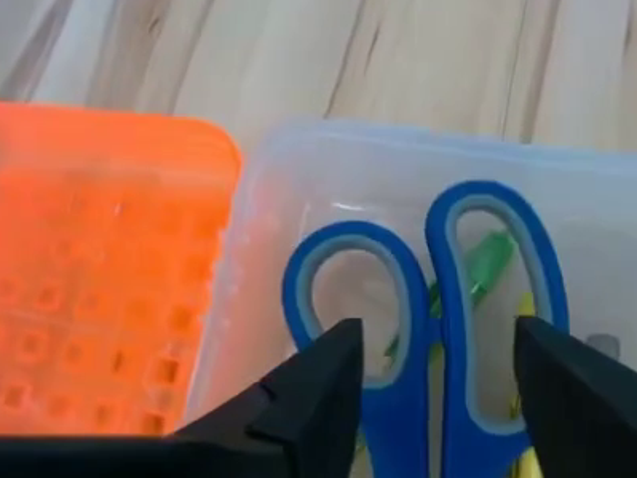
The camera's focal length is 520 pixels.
Q: my fingertips and the orange lid seen at 40,280: how far apart? Report lengths in cm. Use a full sentence.
A: The separation between the fingertips and the orange lid seen at 40,280 measures 14.5 cm.
